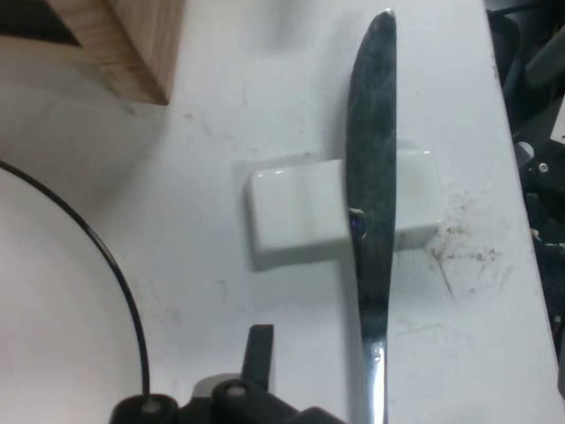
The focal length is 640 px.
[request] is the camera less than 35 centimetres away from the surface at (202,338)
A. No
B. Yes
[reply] B
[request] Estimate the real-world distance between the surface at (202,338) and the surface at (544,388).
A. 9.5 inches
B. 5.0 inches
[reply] B
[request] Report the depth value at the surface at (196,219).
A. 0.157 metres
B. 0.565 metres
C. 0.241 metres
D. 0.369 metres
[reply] C
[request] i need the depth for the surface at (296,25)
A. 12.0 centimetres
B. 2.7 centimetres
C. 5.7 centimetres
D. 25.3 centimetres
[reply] D
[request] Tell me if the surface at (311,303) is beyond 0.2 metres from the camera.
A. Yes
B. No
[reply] A
